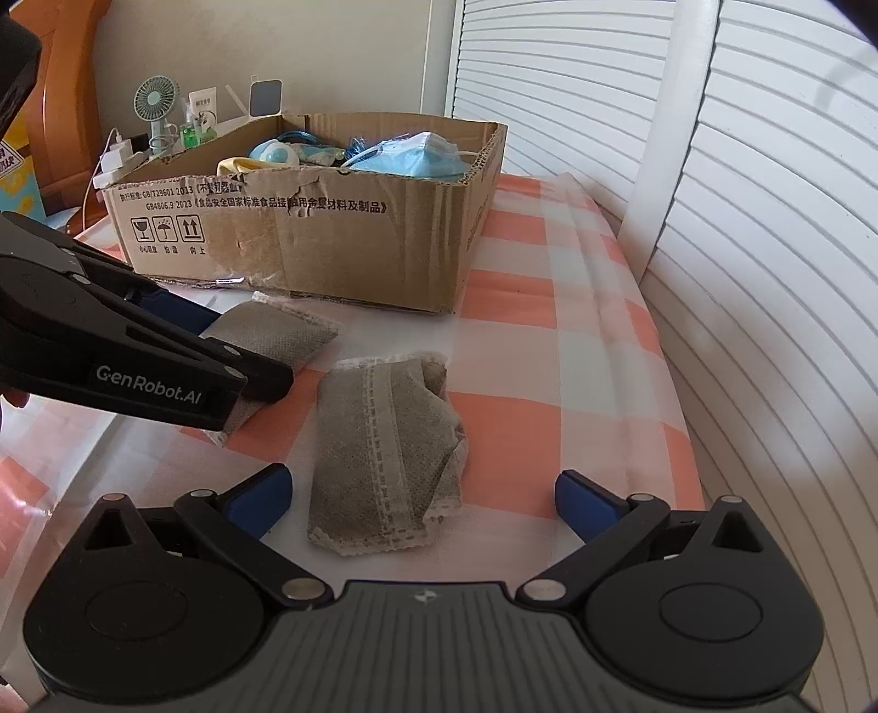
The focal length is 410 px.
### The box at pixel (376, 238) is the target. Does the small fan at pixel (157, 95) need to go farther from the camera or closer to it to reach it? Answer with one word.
Closer

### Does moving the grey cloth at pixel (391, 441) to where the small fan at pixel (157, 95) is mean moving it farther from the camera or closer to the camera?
Farther

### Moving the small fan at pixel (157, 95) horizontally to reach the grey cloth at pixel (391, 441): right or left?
Right

